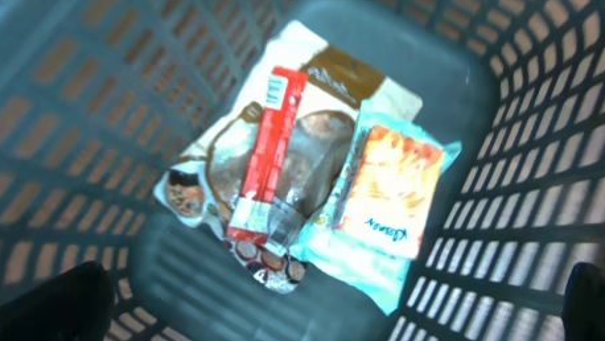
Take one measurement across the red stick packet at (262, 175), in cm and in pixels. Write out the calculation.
True size ≈ 15.6 cm
Endpoints: (246, 240), (289, 70)
Apparent size = √((289 - 246)² + (240 - 70)²) = 175 px
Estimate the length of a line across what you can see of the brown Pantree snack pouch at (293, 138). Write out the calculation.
True size ≈ 21.0 cm
Endpoints: (223, 239), (351, 57)
Apparent size = √((351 - 223)² + (239 - 57)²) = 223 px
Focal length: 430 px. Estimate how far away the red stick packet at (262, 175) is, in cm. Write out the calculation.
Depth = focal length × true size / apparent size = 430 × 15.6 / 175 = 38.3 cm
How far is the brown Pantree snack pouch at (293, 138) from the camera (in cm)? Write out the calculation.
Depth = focal length × true size / apparent size = 430 × 21.0 / 223 = 40.5 cm
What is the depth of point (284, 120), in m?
0.381
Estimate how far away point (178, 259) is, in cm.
37.9
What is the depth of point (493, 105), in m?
0.423
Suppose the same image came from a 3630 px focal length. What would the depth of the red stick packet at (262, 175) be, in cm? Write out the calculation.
Depth = focal length × true size / apparent size = 3630 × 15.6 / 175 = 323.6 cm
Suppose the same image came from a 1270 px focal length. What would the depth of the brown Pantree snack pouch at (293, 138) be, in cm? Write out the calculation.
Depth = focal length × true size / apparent size = 1270 × 21.0 / 223 = 119.6 cm
